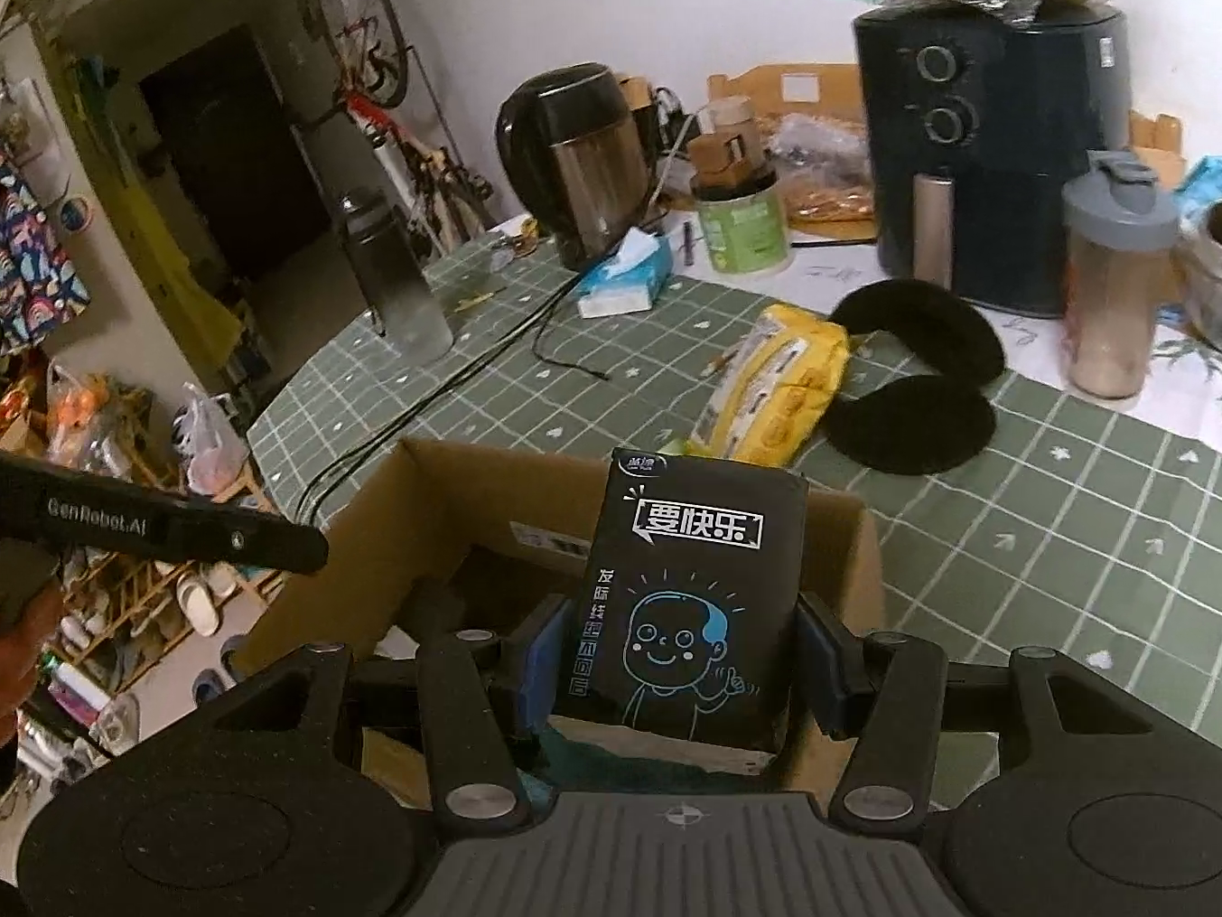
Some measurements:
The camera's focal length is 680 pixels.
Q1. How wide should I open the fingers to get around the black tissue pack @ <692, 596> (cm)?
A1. 4.2

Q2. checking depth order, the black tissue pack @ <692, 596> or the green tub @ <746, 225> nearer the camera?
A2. black tissue pack

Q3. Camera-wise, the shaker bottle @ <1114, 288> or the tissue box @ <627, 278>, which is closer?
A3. shaker bottle

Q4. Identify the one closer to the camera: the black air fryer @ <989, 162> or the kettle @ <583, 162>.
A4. black air fryer

